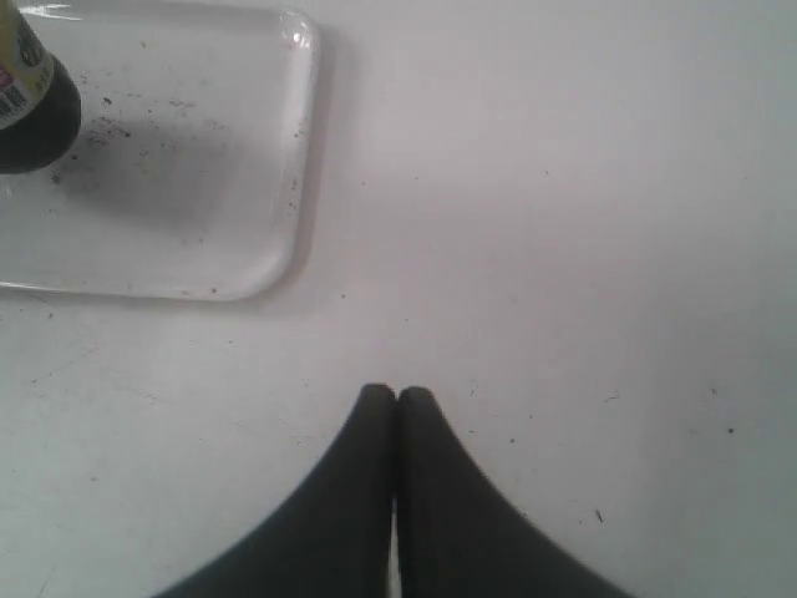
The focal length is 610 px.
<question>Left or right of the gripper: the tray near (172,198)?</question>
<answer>left</answer>
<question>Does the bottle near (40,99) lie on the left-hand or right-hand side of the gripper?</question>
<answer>left</answer>
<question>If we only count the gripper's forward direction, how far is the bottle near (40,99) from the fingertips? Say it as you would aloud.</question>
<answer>nineteen centimetres</answer>
